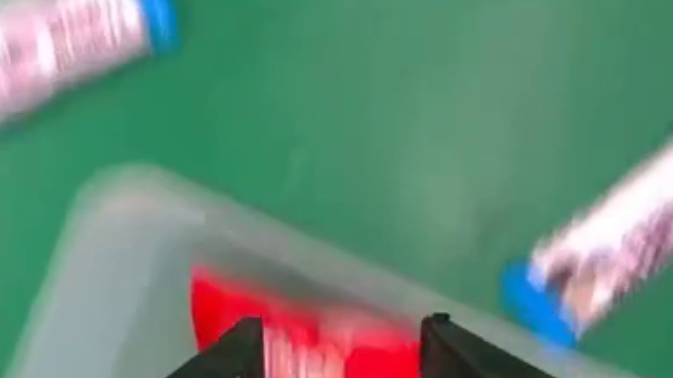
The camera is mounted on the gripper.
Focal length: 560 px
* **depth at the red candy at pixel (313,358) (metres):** 0.18
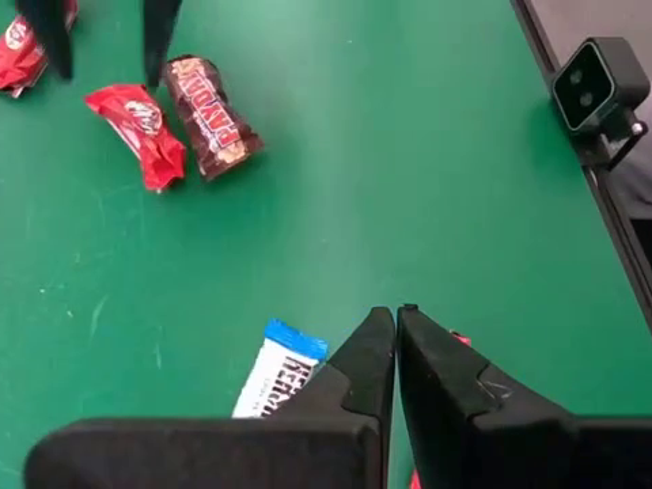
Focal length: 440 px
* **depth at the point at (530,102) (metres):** 0.31
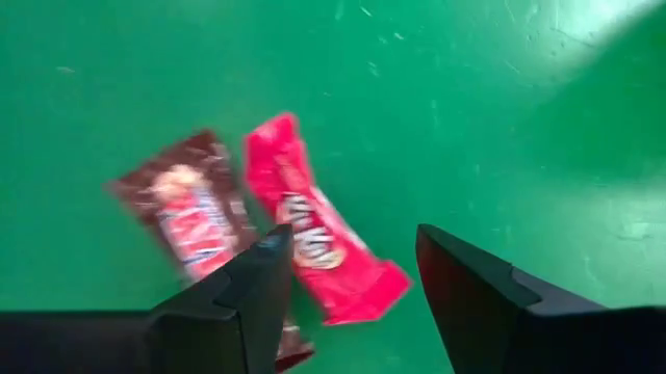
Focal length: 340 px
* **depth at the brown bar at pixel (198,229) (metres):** 0.12
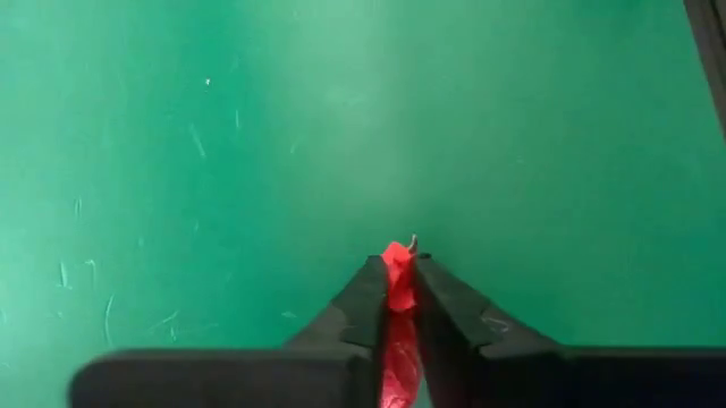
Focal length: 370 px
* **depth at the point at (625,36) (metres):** 0.14
